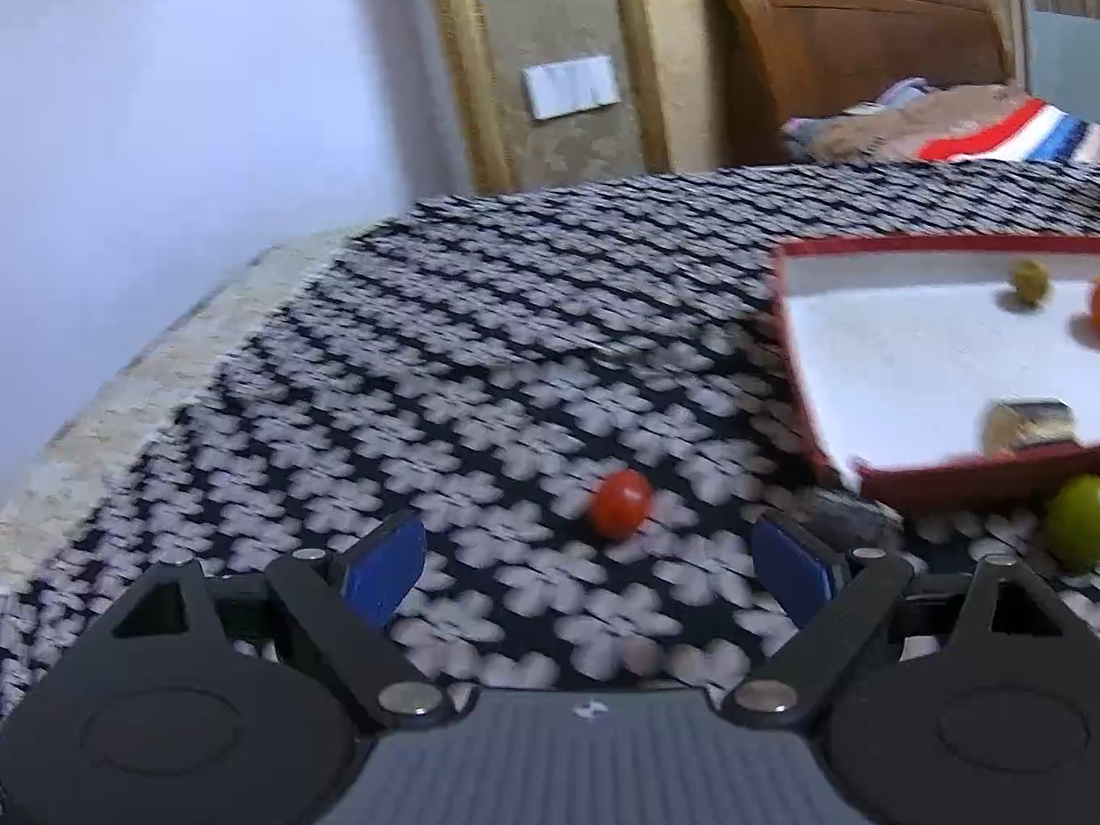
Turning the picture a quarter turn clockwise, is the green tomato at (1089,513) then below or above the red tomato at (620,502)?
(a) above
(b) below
b
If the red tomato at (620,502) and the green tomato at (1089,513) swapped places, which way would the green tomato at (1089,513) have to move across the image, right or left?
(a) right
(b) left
b
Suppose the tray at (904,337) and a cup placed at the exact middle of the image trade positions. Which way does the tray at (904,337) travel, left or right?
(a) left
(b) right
a
